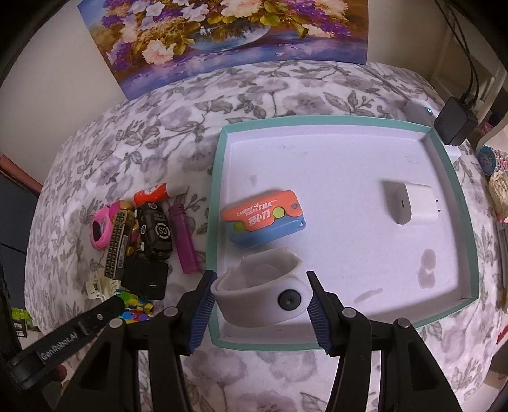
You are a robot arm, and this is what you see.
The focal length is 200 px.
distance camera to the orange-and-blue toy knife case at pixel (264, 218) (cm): 17.2
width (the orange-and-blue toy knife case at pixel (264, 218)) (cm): 4.4
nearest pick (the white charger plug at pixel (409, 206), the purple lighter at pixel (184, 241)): white charger plug
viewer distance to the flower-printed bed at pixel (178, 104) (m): 0.294
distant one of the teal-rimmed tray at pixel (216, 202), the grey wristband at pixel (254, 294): teal-rimmed tray
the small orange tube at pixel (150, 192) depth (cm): 21.2
